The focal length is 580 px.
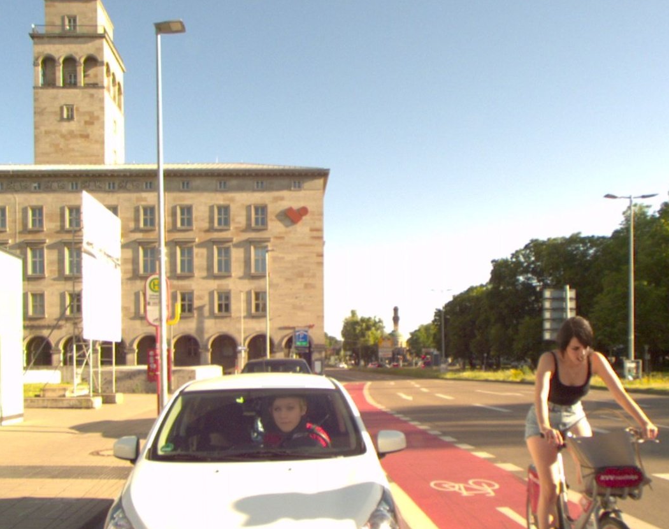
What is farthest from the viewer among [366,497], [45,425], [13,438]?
[45,425]

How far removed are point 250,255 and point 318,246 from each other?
6.71m

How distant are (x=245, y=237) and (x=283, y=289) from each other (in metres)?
6.19

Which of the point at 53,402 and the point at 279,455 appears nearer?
the point at 279,455

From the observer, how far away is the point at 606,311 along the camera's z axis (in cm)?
5633

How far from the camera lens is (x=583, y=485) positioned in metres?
3.15

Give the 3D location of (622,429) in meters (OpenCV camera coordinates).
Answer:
(1.72, 1.00, 3.49)

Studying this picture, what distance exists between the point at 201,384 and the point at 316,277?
29545 millimetres

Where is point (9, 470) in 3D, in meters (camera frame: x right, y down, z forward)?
(-4.83, 3.01, 7.88)

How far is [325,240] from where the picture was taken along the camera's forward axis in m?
58.9

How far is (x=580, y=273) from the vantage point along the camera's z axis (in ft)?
260

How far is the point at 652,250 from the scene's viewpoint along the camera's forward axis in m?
58.7

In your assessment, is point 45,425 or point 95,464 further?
point 45,425

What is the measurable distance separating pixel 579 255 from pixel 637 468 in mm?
83850

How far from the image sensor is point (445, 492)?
6979 mm

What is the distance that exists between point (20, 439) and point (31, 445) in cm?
105

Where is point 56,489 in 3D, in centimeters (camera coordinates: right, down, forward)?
(-364, 288, 693)

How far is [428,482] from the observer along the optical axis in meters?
7.53

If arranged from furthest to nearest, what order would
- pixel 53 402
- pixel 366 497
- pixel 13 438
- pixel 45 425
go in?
pixel 53 402 > pixel 45 425 > pixel 13 438 > pixel 366 497

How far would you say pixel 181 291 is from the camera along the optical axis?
5537 centimetres

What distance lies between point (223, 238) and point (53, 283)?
55.5ft

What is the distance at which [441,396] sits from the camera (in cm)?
2372

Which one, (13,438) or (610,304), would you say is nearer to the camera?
(13,438)
